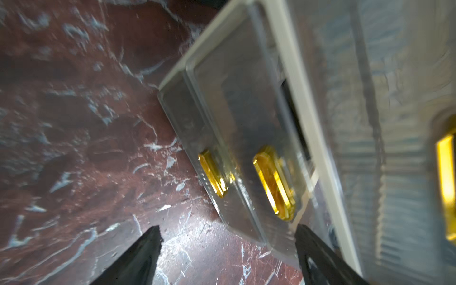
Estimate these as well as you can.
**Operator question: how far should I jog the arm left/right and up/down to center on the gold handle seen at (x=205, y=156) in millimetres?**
21 millimetres to the left, 9 millimetres up

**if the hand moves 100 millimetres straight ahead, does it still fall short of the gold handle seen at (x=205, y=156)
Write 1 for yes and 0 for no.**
0

